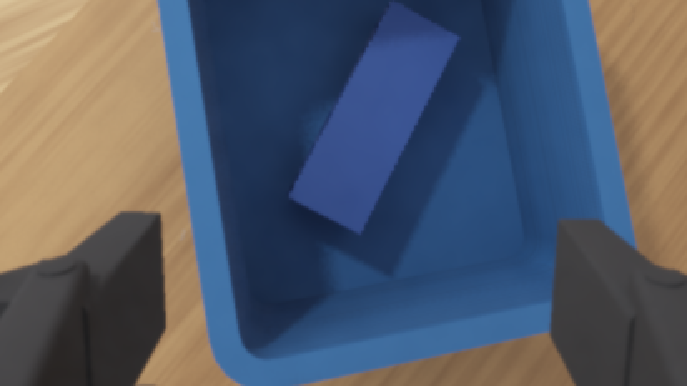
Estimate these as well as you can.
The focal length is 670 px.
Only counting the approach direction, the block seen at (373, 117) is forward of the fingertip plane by 100 millimetres.
